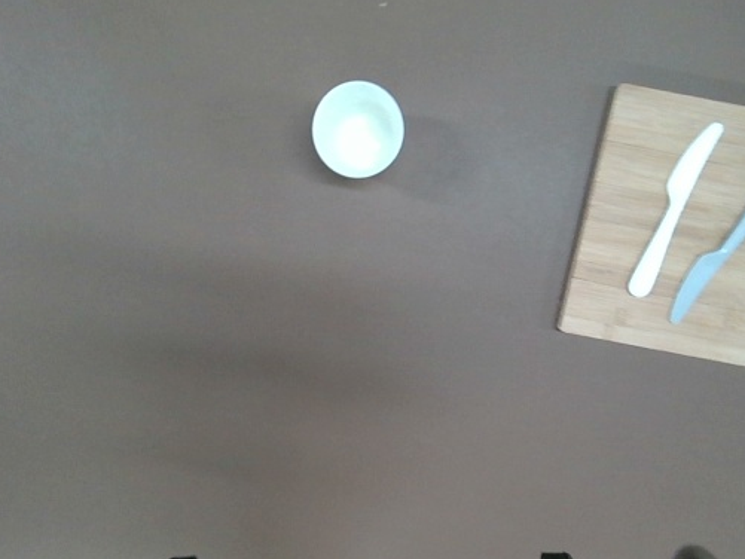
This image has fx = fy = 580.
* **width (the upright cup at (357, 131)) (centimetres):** 8
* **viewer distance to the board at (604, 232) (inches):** 22
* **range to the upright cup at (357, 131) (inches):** 21
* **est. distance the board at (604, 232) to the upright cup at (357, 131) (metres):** 0.25
